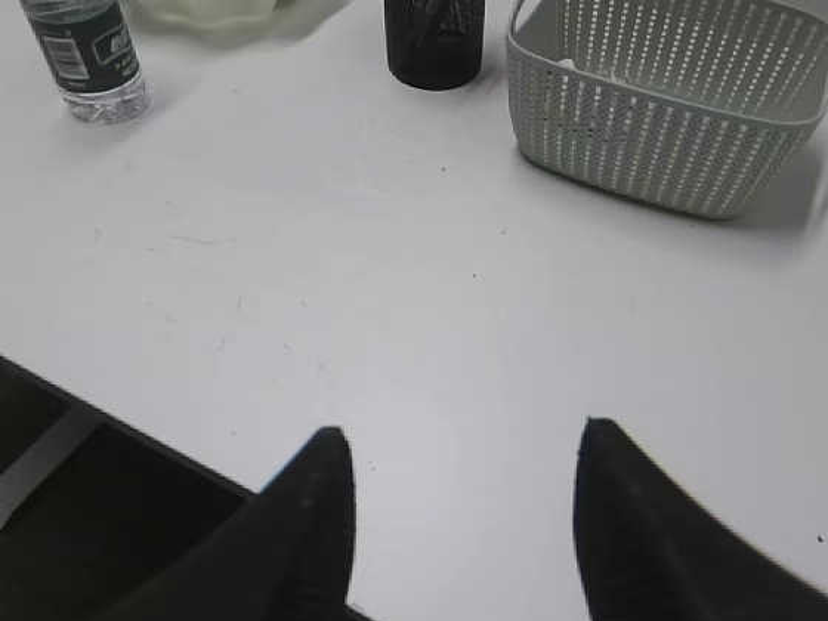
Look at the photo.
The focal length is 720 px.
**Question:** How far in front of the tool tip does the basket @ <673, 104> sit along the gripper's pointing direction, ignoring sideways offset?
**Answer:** 336 mm

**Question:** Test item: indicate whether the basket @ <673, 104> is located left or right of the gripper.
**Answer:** right

